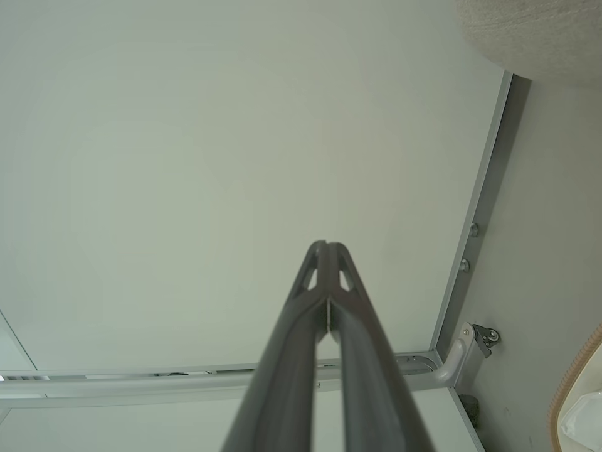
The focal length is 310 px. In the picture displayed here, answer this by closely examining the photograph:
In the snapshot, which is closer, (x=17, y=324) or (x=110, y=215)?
(x=110, y=215)

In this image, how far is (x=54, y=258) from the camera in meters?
0.72

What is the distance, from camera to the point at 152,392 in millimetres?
822

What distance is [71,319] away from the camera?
806 millimetres

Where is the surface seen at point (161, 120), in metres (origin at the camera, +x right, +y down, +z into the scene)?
(-0.269, -0.204, 0.601)

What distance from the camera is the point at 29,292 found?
75.5cm

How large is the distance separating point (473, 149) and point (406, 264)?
31.6cm

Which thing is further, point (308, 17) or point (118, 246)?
point (118, 246)

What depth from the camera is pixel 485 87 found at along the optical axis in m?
0.58

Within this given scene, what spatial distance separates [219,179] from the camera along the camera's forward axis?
25.96 inches

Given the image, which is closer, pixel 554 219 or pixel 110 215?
pixel 554 219

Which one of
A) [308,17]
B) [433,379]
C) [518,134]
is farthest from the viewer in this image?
[433,379]

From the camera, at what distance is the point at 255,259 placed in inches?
29.58

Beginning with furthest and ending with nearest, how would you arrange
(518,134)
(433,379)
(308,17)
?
(433,379), (518,134), (308,17)

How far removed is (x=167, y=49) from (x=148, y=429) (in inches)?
33.00

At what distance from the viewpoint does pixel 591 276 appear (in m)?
0.47

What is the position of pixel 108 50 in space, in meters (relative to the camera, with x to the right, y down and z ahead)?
(-0.340, -0.309, 0.543)

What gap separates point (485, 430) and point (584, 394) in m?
0.54

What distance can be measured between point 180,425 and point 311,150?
72.6cm

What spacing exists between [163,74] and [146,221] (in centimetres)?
30.8

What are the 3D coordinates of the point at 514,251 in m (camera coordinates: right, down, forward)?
(0.481, 0.058, 0.660)

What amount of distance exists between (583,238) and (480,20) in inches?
17.50

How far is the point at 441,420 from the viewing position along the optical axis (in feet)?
2.37
